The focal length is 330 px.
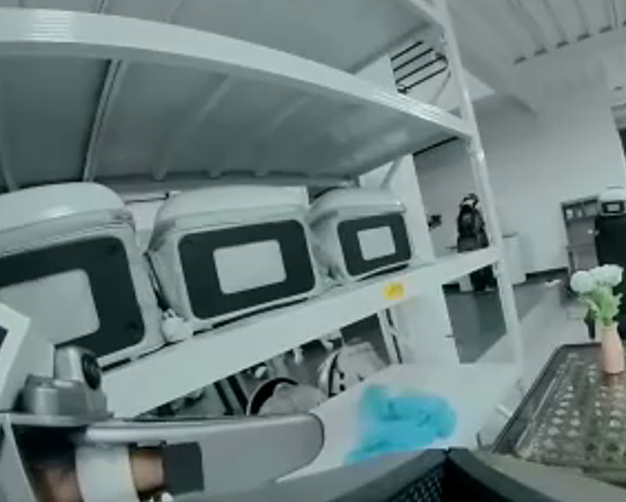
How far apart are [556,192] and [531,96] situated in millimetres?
1362

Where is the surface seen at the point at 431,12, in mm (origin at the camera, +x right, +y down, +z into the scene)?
(332, -828, 994)

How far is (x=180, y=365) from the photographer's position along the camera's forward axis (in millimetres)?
386

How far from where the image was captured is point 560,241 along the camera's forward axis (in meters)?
3.731

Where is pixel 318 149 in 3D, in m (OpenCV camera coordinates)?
(0.008, -0.308, 1.059)

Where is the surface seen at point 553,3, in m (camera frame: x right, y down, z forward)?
(1.769, -2.213, 2.026)

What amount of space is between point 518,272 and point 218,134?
4.410 meters

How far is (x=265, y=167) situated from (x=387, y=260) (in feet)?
1.677

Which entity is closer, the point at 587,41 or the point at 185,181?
the point at 185,181

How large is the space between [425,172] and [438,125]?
4734 millimetres

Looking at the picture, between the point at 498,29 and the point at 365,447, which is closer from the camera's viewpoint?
the point at 365,447

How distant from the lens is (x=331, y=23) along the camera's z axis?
1061 millimetres

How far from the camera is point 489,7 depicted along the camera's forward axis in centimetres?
223.9

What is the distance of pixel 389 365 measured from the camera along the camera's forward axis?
1.442 metres

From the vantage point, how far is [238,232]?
635mm

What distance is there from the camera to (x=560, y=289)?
10.606 ft

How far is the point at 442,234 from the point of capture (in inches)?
201.31

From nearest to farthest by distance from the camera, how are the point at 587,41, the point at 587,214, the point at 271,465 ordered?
the point at 271,465 → the point at 587,41 → the point at 587,214

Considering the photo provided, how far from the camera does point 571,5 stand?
1995 millimetres

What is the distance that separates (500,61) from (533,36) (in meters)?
0.420

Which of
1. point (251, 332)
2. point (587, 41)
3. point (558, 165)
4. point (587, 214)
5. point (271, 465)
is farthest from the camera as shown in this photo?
point (558, 165)

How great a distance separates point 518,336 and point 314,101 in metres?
0.947

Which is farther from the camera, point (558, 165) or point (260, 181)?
point (558, 165)
